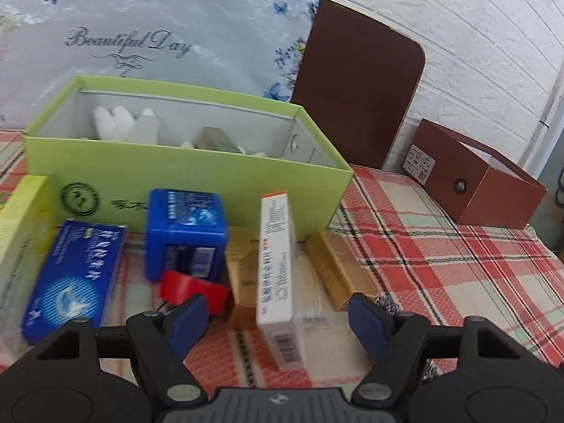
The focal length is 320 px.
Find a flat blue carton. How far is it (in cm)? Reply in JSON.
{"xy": [74, 278], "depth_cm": 18.9}
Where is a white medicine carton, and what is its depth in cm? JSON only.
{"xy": [278, 273], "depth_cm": 17.3}
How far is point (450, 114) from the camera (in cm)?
56.1
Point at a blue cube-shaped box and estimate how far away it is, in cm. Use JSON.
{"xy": [185, 230], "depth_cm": 21.1}
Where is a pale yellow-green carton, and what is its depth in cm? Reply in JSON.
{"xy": [5, 256], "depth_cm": 13.2}
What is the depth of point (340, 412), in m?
0.05
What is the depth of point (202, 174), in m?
0.24
